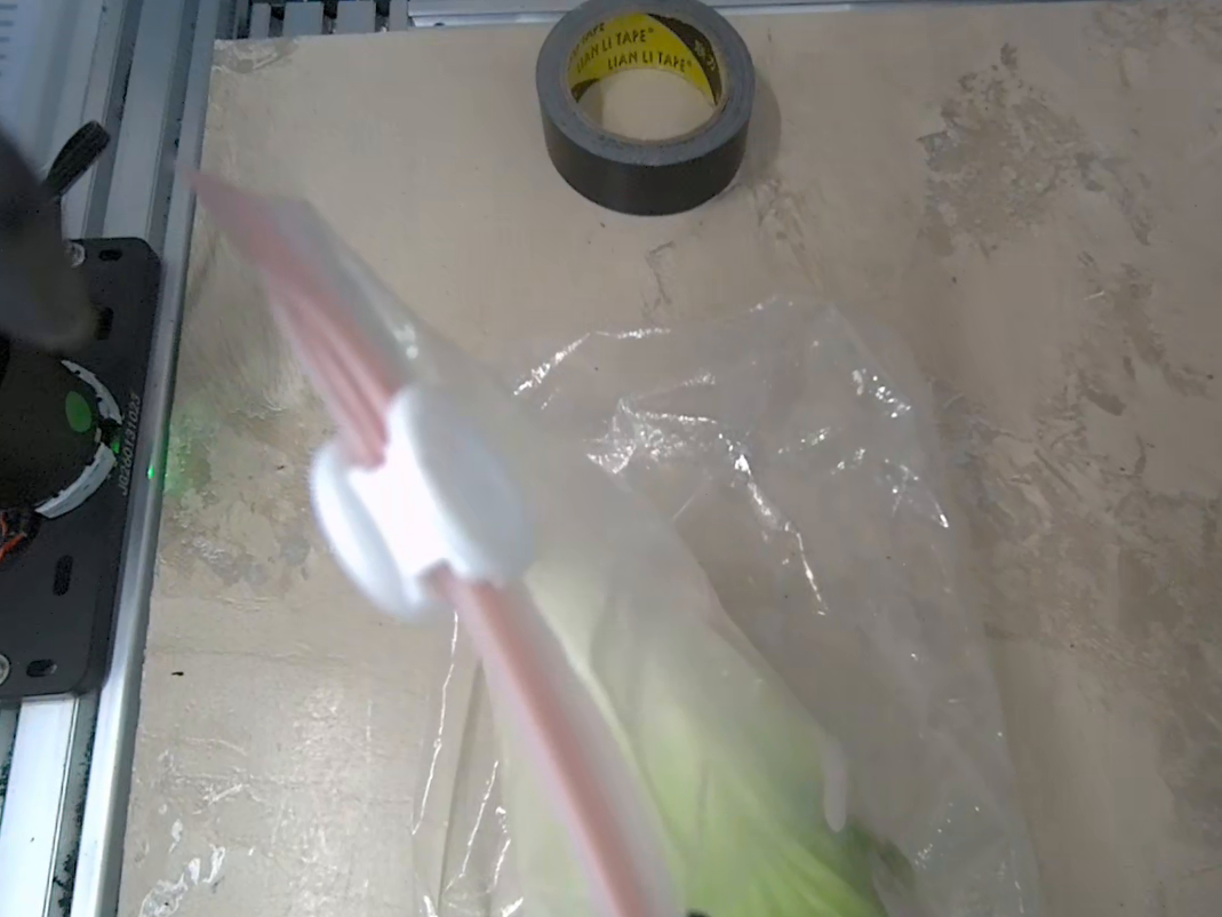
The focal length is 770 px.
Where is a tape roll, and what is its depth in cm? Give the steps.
Location: (619, 31)
Edge pixels: (540, 102), (752, 102)
Apparent size = 752 - 540 = 212 px
True size: about 10.2 cm
Distance = focal length * true size / apparent size = 770 * 10.2 / 212 = 37.0 cm
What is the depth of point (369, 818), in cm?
29.5
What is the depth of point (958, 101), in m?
0.42
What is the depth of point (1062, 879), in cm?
29.8
